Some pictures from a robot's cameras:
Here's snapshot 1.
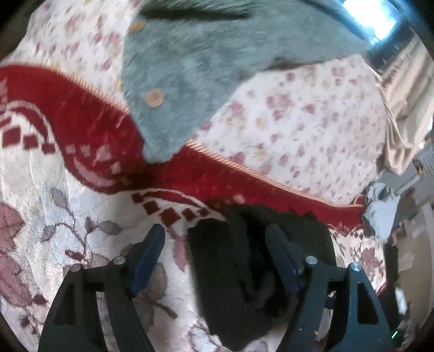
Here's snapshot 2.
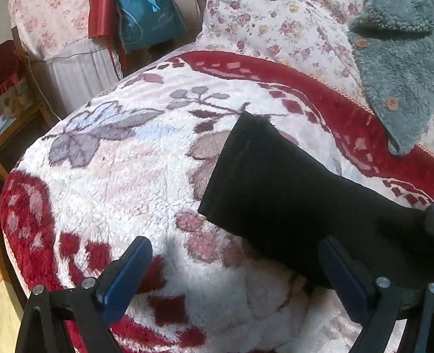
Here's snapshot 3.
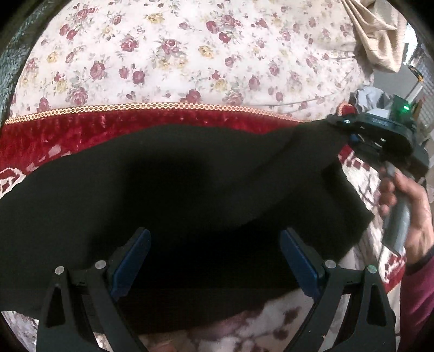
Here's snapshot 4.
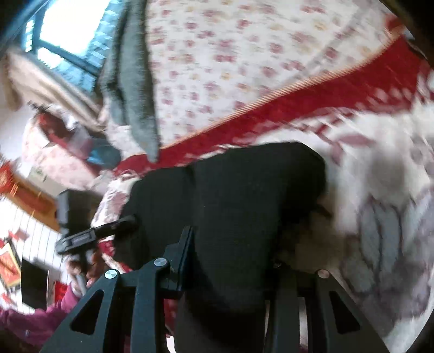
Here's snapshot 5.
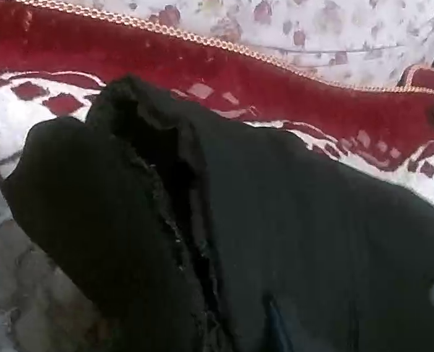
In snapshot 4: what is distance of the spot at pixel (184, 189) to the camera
About 192 mm.

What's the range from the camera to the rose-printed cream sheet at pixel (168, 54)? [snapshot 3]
185 mm or so.

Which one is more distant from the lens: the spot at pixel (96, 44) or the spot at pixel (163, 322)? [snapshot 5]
Looks like the spot at pixel (96, 44).

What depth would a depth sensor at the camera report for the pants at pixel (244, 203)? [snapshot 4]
Maybe 90 mm.

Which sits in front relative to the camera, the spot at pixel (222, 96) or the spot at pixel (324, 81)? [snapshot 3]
The spot at pixel (222, 96), by the look of it.

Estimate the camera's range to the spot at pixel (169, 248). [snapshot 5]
Maybe 104 mm.

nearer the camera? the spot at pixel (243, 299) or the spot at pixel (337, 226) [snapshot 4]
That would be the spot at pixel (243, 299).

